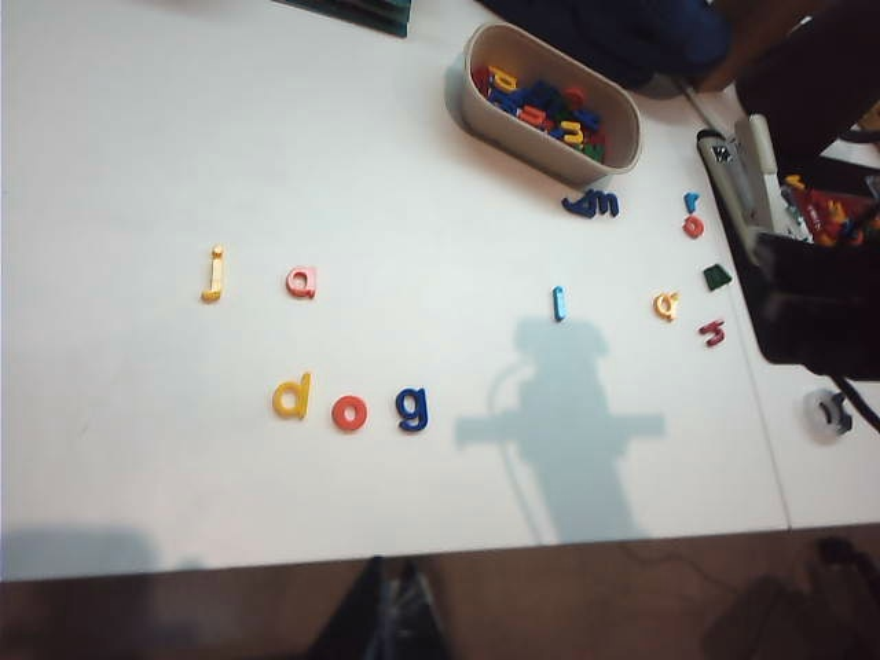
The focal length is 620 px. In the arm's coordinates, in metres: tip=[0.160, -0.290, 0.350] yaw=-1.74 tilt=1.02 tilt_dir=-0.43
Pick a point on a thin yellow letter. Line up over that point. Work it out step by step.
Thin yellow letter: at (215, 274)
Spot straight below the gripper: (178, 632)
Gap right in the picture ≈ -0.041 m, after correcting for the viewing angle (in raw pixels, the point is right of the landing spot)
Gap up in the picture ≈ 0.221 m
Picture right, in the arm's axes = (cos(yaw), sin(yaw)) = (cos(-1.74), sin(-1.74)) = (-0.168, -0.986)
Picture up, in the arm's axes = (-sin(yaw), cos(yaw)) = (0.986, -0.168)
Move = gap right × picture right + gap up × picture up = -0.041 × (-0.168, -0.986) + 0.221 × (0.986, -0.168) = (0.225, 0.003) m
Target = tip + move = (0.160, -0.290) + (0.225, 0.003) = (0.385, -0.287) m
Length of the move = √(0.225² + 0.003²) = 0.225 m
Lined up before moving (within 0.02 m)? 0.225 ≥ 0.02, so no
